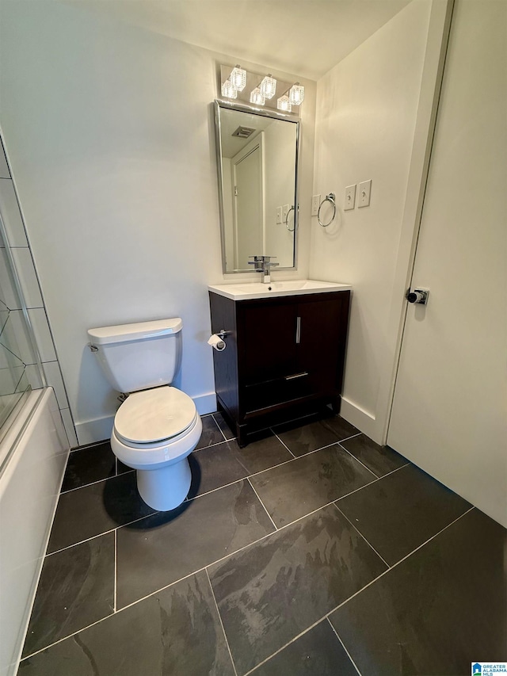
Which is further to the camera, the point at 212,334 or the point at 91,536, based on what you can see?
the point at 212,334

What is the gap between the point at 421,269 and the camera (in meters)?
1.25

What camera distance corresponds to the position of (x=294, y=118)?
1.65m

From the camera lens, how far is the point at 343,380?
5.90 feet

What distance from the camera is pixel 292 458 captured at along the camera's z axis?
1497mm

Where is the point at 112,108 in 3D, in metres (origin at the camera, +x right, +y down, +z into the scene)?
(-0.68, -1.11, 1.30)

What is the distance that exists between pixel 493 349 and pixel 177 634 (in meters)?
1.47

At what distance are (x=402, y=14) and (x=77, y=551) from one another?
259 centimetres

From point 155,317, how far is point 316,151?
58.1 inches

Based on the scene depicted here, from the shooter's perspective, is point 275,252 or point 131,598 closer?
point 131,598

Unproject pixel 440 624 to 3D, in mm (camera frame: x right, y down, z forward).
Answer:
(581, 889, 834)

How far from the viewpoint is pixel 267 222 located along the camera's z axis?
5.85 feet

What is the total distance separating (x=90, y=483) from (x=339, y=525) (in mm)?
1212

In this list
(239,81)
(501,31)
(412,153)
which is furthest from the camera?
(239,81)

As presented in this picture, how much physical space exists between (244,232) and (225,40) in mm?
893

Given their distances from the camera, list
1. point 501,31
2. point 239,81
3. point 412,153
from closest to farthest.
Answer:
point 501,31 → point 412,153 → point 239,81

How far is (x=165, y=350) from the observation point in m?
1.47

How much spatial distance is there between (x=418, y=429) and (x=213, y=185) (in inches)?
68.6

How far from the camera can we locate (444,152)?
3.58ft

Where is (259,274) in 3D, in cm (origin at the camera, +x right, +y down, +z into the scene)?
(4, -43, 184)

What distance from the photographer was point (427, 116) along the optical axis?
1.11 meters

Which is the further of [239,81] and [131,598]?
[239,81]

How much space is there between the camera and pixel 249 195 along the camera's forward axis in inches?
66.3
